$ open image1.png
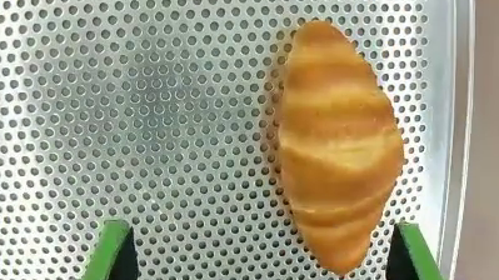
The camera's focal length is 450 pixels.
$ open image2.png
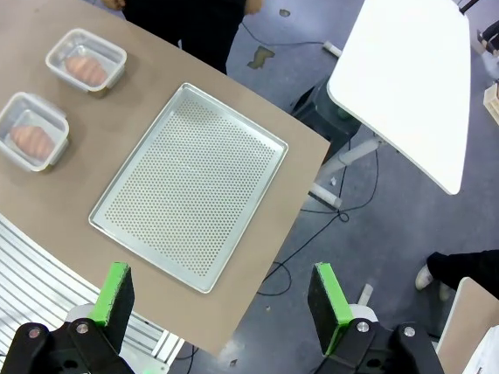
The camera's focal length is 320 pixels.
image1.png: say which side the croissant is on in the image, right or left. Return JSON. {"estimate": "right"}
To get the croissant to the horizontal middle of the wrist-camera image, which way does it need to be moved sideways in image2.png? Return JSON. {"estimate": "right"}
